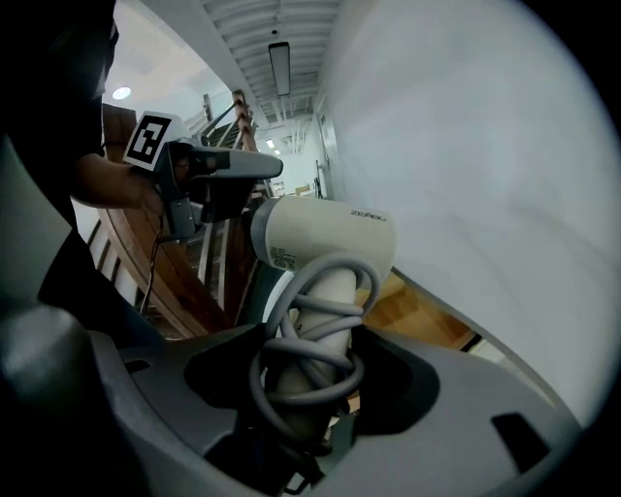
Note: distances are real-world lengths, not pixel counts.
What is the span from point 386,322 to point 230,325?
65.6 centimetres

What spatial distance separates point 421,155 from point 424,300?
0.822 metres

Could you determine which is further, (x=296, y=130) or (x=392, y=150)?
(x=296, y=130)

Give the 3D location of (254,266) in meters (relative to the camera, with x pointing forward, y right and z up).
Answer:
(1.399, -0.540, -0.167)

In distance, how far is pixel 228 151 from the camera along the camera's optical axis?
0.128m

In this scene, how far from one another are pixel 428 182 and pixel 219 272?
140.3 centimetres

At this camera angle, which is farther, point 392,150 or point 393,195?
point 393,195

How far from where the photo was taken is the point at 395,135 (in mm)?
765

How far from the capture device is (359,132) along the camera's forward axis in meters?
1.202

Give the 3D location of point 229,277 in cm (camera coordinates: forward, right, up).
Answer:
(94.3, -55.7, -19.2)

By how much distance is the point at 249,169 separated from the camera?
14.3 centimetres

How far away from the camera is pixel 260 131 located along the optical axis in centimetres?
316.0

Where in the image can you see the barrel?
(325, 238)

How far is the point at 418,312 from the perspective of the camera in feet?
0.950

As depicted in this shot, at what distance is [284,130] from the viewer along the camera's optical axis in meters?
3.420

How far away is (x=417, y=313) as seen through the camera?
289mm

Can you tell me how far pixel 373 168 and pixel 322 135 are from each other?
201.4cm

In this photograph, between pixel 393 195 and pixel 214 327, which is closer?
pixel 214 327

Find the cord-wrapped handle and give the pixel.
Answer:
[315, 341]
